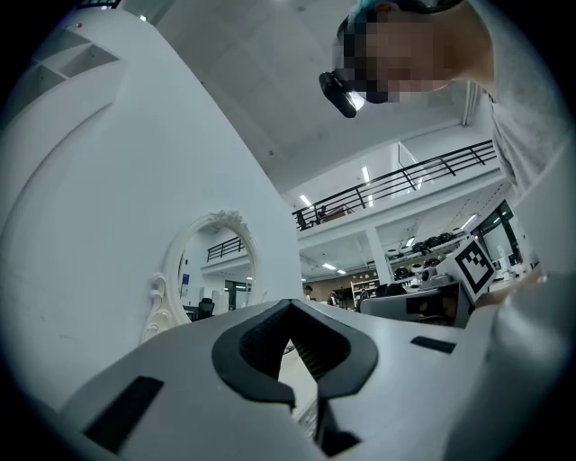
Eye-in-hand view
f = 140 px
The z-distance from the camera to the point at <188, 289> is 493 mm.
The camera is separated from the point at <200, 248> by 608 mm.
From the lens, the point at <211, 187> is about 735 mm away.
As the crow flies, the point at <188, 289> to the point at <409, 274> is 3263 mm.
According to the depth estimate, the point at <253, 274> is 824 mm from the camera.
